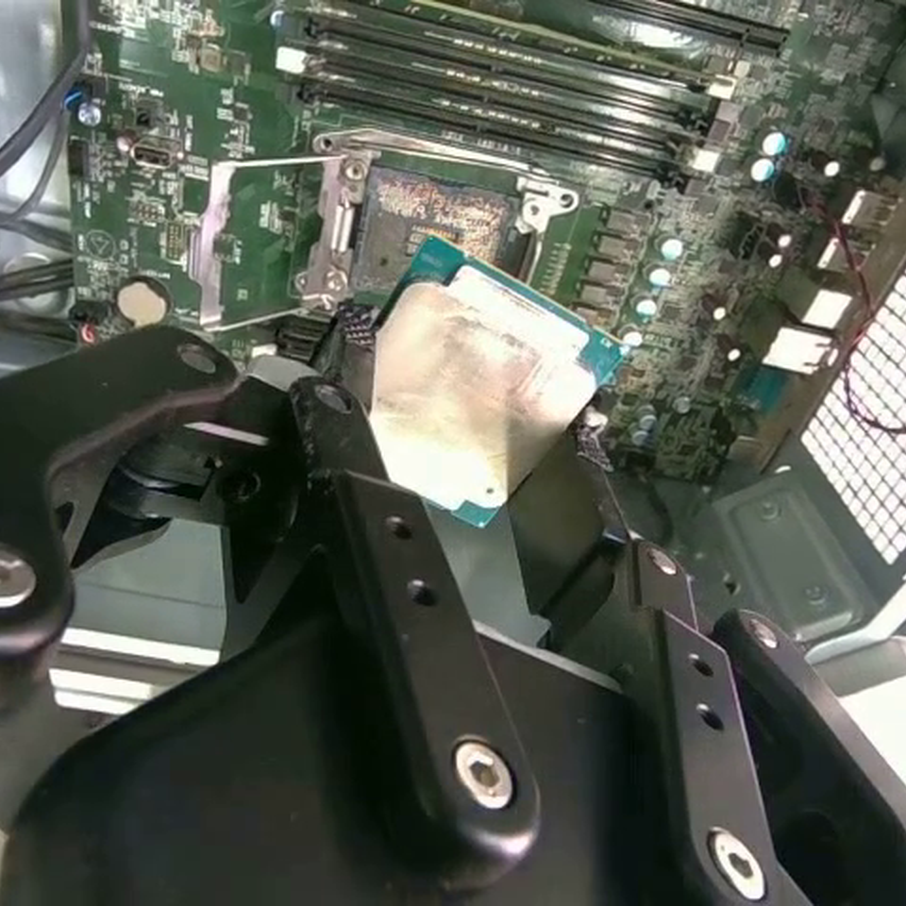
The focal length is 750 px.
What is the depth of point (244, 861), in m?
0.06
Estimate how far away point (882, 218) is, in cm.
27.4
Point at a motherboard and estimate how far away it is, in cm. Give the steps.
Position in the image: (640, 155)
Endpoints: (78, 240), (871, 240)
Span in the image = 871 − 78 = 793 px
Real span ≈ 30.9 cm
Distance from the camera = focal length × real span / span in the image = 750 × 30.9 / 793 = 29.2 cm
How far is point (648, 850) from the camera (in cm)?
7.0
